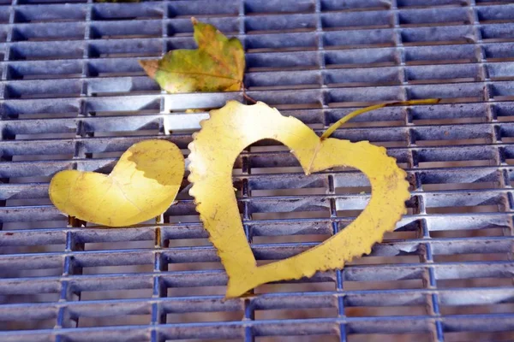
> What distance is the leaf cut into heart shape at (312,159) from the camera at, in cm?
30.5 centimetres, roughly.
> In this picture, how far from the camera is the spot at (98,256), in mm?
The camera is 304 millimetres from the spot at (98,256).
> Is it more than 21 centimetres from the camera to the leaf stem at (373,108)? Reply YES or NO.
YES.
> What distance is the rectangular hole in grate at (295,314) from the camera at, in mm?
Maybe 375 millimetres.
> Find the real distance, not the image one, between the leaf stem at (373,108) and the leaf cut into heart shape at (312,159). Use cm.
Close to 3.4 centimetres.
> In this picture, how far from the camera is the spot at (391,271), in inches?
Close to 11.8 inches.
